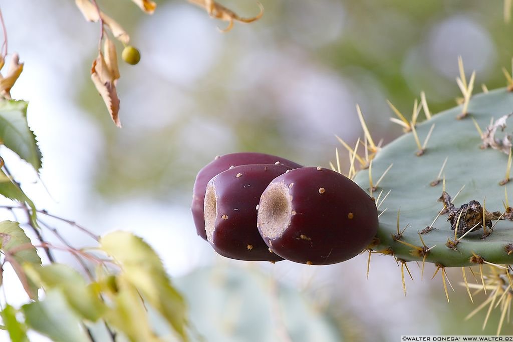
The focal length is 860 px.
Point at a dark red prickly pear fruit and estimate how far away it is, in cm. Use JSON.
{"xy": [316, 217], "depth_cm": 39.1}
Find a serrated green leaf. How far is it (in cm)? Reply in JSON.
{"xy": [68, 288], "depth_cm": 32.2}
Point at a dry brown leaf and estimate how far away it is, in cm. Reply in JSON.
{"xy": [106, 86], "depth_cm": 42.1}
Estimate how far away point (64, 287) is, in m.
0.32
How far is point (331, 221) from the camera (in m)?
0.39
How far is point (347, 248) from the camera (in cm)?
40.3
